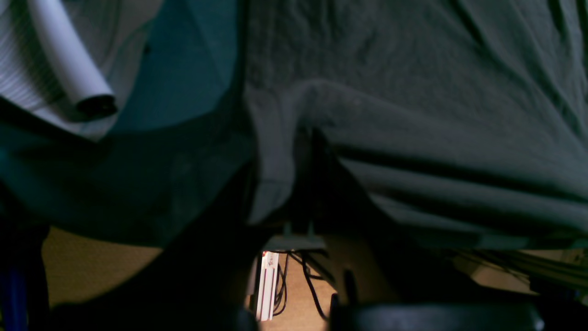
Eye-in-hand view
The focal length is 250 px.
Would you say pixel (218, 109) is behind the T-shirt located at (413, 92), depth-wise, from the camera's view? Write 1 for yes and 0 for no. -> 0
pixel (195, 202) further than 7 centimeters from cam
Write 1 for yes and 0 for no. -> 1
